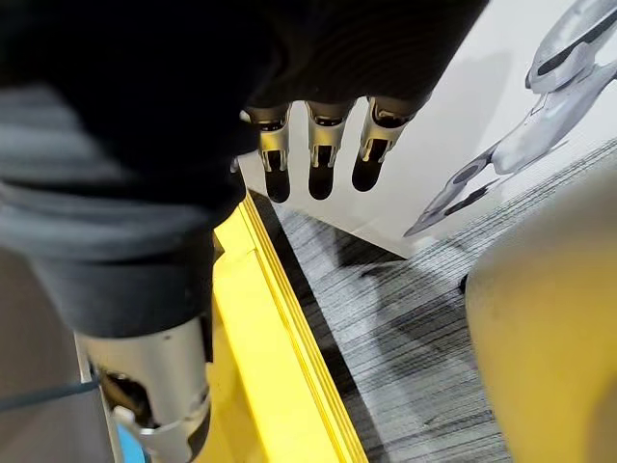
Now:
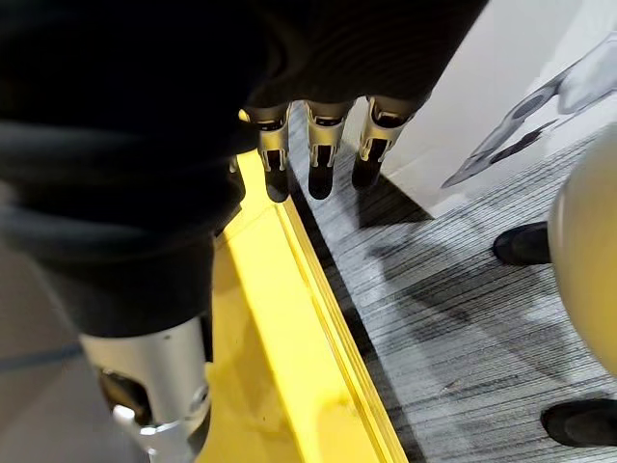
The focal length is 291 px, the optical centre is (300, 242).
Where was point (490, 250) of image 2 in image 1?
[459, 288]
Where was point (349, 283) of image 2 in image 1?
[330, 319]
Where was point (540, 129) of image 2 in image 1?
[485, 187]
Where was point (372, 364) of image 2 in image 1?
[354, 401]
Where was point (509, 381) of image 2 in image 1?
[485, 416]
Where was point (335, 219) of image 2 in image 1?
[315, 258]
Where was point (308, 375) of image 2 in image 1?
[288, 418]
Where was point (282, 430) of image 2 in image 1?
out of view
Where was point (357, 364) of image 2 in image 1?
[335, 405]
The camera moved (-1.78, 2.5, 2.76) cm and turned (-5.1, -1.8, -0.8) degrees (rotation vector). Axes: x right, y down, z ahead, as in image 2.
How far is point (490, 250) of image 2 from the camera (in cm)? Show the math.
Same point in image 1: (459, 288)
Lens distortion: small
With the camera's turn undone = (459, 288) rotated by (5.1, 1.8, 0.8) degrees = (469, 265)
Shift in x = 469 - 490 = -21 px
Pixels from centre = 469 - 300 = 169 px
Depth = (focal length * move right - pixels from centre * move ahead) / shift = (291 * (-1.78) - 169 * 2.76) / (-21) = (-517.98 - 466.44) / (-21) = -984.42 / (-21) = 46.9 cm
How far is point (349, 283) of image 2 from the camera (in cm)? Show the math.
Same point in image 1: (330, 319)
Lens distortion: small
With the camera's turn undone = (330, 319) rotated by (5.1, 1.8, 0.8) degrees = (338, 293)
Shift in x = 338 - 349 = -11 px
Pixels from centre = 338 - 300 = 38 px
Depth = (focal length * move right - pixels from centre * move ahead) / shift = (291 * (-1.78) - 38 * 2.76) / (-11) = (-517.98 - 104.88) / (-11) = -622.86 / (-11) = 56.6 cm
